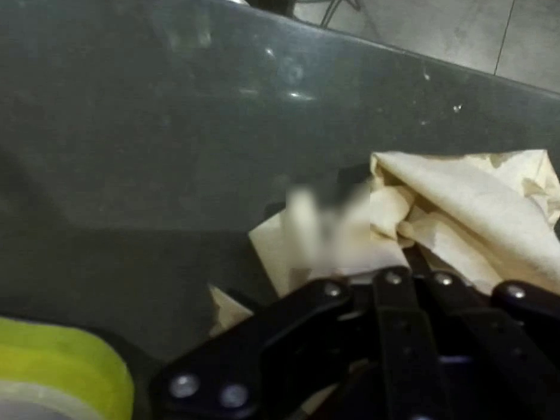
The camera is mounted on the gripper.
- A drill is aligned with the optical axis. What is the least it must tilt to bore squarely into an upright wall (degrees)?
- 77 degrees
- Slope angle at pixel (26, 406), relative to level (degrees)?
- 79 degrees
